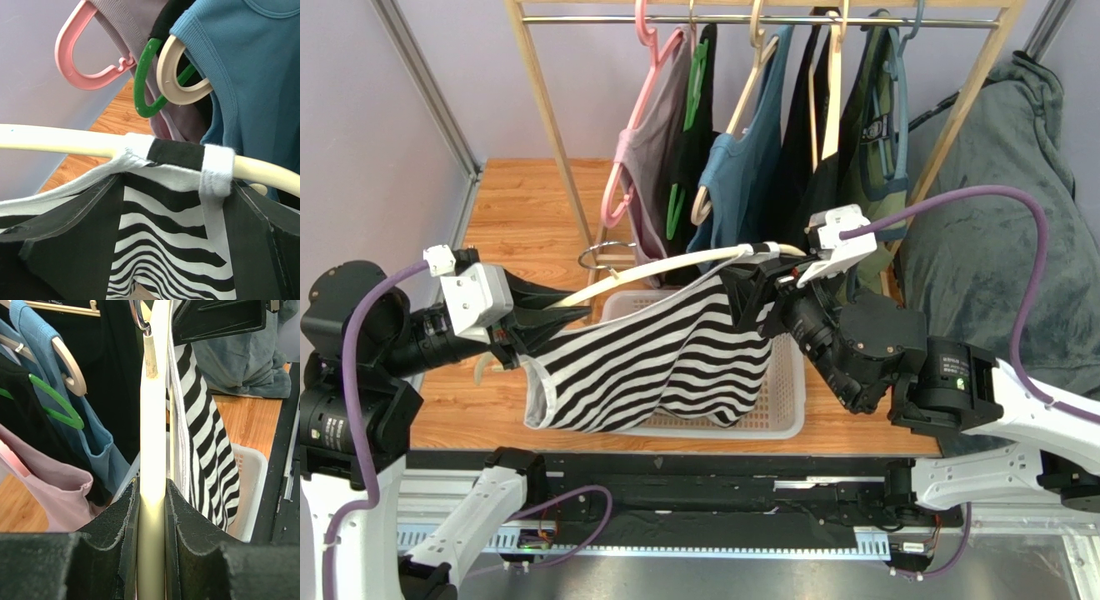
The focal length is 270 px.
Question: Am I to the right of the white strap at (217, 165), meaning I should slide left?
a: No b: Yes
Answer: a

